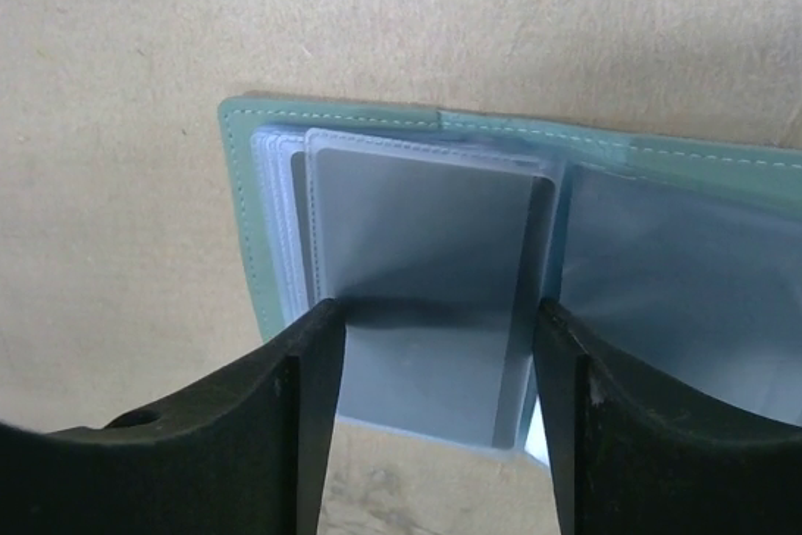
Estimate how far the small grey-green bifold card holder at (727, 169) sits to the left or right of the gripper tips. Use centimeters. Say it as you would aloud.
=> Right six centimetres.
